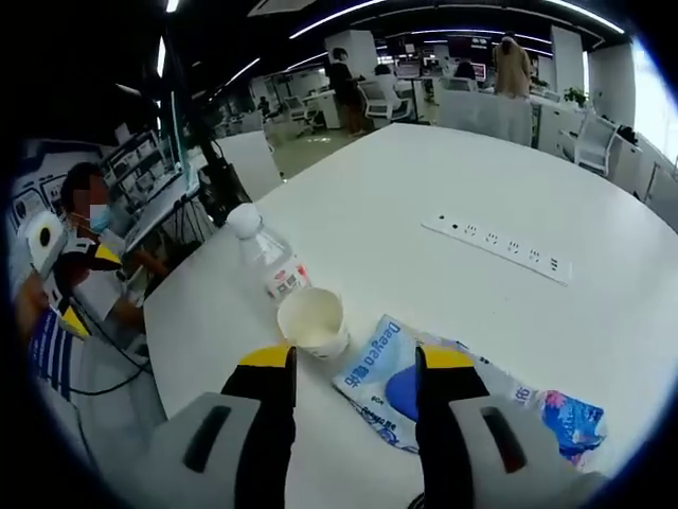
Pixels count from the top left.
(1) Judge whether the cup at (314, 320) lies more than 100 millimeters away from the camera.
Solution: yes
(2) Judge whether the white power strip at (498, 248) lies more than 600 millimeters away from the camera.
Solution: no
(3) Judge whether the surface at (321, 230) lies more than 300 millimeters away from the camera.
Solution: yes
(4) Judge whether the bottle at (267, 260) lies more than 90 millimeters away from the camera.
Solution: yes
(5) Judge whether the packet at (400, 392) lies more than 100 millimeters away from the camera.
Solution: yes
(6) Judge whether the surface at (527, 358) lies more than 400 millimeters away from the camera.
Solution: no
